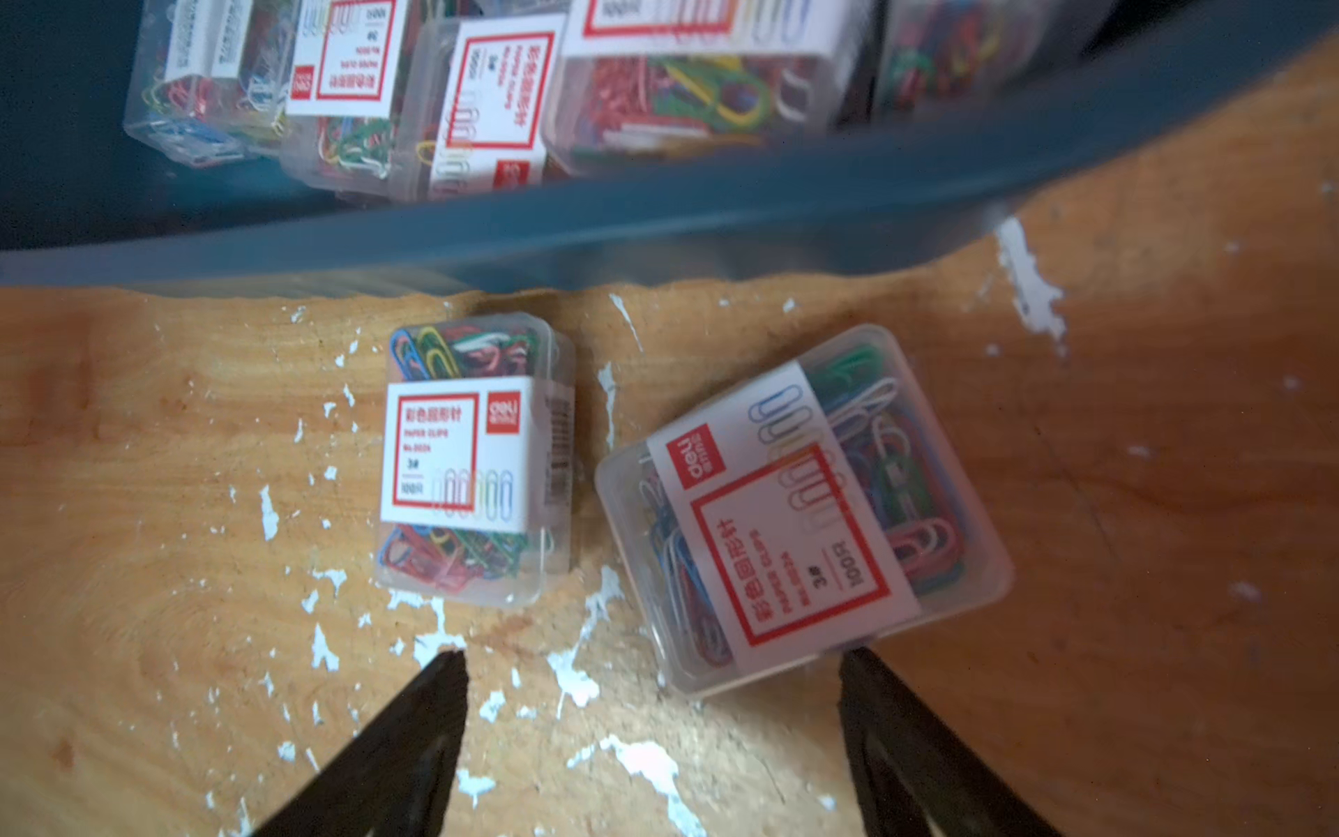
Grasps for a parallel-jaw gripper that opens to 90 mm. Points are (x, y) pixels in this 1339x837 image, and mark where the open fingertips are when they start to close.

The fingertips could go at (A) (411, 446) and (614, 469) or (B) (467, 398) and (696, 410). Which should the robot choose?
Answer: A

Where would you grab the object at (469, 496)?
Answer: [[491, 618], [499, 308]]

